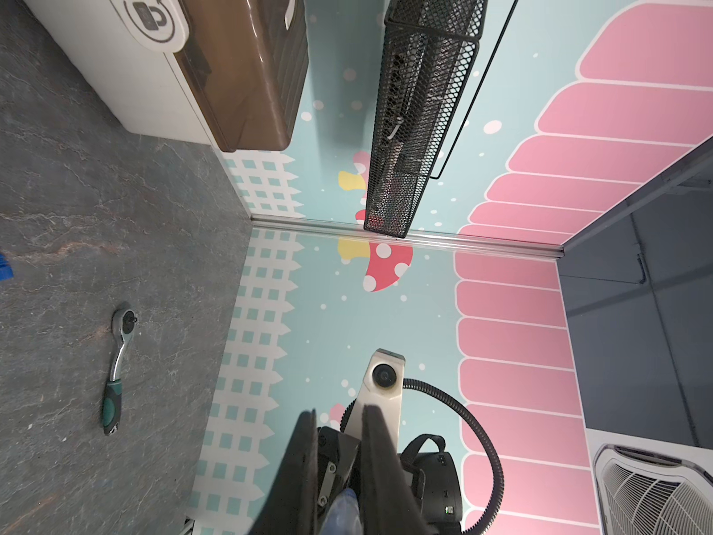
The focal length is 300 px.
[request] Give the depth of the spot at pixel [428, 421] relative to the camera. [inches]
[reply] Around 30.6 in
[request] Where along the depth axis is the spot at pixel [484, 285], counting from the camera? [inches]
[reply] Around 36.0 in
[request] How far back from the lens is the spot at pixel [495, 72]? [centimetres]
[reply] Around 48.2 cm
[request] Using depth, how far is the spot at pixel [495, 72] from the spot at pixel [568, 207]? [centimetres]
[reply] Around 45.0 cm
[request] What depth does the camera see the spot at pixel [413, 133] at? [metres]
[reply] Around 0.355 m
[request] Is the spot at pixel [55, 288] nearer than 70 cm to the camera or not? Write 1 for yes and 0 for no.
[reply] 1
